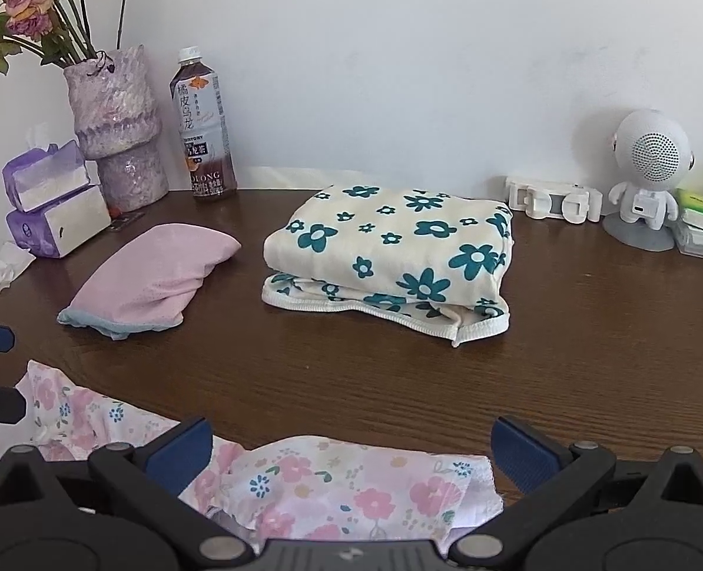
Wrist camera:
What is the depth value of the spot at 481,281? Maybe 10.2 in.
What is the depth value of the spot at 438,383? Maybe 9.9 in.
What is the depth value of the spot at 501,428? Maybe 4.4 in.
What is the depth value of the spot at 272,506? Maybe 6.3 in.
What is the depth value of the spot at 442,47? Maybe 16.5 in.
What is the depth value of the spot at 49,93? Maybe 26.6 in.
